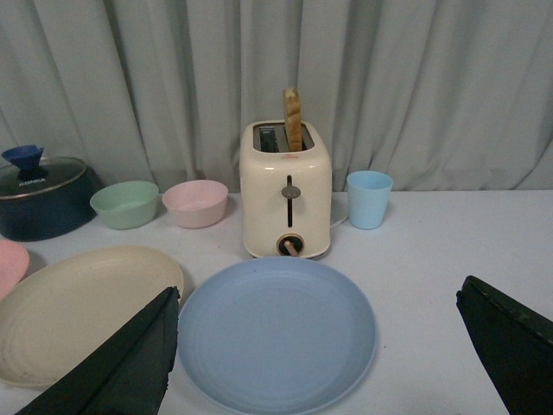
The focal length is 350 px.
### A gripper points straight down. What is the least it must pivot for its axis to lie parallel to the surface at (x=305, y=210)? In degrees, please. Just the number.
1

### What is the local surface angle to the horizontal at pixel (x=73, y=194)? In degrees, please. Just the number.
89

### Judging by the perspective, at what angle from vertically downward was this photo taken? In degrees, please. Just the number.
60

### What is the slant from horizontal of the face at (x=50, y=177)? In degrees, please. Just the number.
4

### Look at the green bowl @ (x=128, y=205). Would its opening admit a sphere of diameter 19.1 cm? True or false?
False

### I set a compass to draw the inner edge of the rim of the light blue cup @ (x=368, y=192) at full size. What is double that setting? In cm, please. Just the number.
7.0

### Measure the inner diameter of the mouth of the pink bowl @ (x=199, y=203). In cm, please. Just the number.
10.5

